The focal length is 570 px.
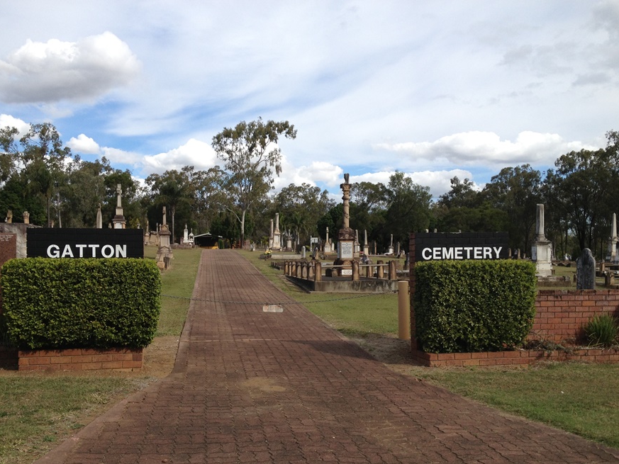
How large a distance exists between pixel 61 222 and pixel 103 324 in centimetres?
7331

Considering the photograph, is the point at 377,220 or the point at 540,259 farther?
the point at 377,220

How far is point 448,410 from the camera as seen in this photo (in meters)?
6.20

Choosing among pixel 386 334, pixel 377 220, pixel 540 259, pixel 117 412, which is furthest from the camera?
pixel 377 220

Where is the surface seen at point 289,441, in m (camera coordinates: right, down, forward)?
(-0.18, 1.88, 5.08)

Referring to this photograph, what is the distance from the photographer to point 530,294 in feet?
28.6

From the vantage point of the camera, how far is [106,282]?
25.5 feet

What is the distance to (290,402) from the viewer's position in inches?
252

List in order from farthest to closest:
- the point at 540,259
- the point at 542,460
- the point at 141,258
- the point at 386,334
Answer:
the point at 540,259, the point at 386,334, the point at 141,258, the point at 542,460

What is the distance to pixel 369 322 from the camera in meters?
13.6

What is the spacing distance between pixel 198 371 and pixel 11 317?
103 inches

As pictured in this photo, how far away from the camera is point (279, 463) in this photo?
4.55 meters

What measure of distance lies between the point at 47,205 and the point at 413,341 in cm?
6773

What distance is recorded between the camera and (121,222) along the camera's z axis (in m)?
33.0

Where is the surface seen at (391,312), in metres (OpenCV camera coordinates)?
(2.22, 2.20, 15.47)

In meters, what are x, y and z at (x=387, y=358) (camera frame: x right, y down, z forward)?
(1.27, 2.08, 9.29)

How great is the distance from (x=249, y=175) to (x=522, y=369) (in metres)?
66.4

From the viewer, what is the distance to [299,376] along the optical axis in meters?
7.81

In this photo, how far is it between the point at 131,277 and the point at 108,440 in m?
3.23

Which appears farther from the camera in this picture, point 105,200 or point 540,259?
point 105,200

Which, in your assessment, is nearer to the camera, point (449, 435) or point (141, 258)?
point (449, 435)

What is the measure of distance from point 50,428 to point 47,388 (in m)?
1.66

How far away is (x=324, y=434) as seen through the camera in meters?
5.29
